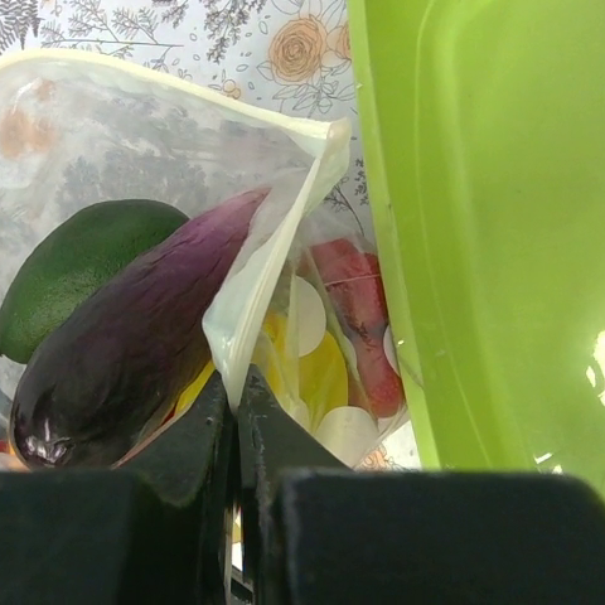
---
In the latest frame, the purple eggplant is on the left.
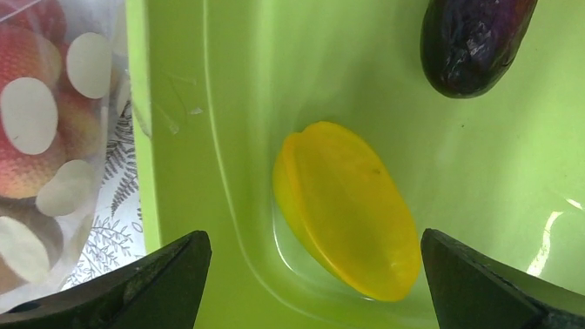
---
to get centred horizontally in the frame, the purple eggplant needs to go left.
